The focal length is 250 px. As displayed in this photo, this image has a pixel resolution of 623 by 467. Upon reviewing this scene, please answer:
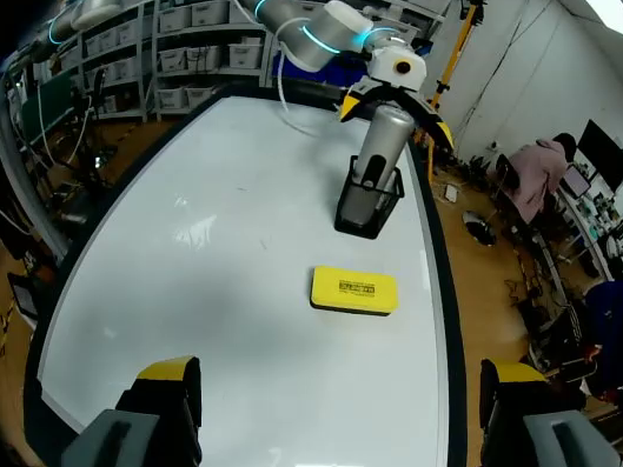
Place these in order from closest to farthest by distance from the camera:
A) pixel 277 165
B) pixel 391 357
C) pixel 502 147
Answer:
pixel 391 357
pixel 277 165
pixel 502 147

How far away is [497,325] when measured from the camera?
3.888 feet

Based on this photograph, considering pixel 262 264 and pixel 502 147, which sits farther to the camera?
pixel 502 147

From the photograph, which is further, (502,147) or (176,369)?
(502,147)

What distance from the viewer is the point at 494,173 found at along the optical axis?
139.9cm

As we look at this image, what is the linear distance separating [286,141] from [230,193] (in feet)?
0.684

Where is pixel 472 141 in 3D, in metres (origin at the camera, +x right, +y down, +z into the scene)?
(1.770, -1.093, 2.237)

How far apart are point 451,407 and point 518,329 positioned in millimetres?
1623

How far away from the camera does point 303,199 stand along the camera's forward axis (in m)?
0.423

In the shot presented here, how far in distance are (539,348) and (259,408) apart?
194.7 centimetres

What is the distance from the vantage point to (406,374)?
253 millimetres

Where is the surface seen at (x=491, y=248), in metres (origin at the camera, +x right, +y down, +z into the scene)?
(1.457, 0.096, 1.635)

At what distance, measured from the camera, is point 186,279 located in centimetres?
29.7

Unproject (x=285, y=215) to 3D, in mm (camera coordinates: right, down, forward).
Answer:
(-41, -28, 393)

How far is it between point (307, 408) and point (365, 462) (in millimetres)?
94

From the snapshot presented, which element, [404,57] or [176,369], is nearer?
[176,369]

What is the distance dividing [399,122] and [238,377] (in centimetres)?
35.4

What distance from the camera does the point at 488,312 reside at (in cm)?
124.2

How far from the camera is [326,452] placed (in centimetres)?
18.5

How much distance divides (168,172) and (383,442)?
0.557 m

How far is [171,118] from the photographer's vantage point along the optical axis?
208.3 centimetres

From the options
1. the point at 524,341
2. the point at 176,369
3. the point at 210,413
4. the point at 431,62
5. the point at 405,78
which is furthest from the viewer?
the point at 431,62

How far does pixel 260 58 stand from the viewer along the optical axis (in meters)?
1.622
